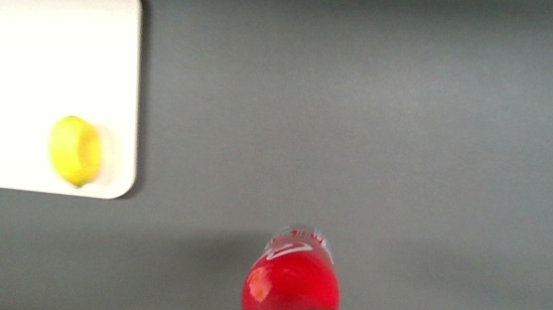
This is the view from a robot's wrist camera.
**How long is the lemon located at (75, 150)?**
8.1 cm

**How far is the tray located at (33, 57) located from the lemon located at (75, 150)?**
14.1 cm

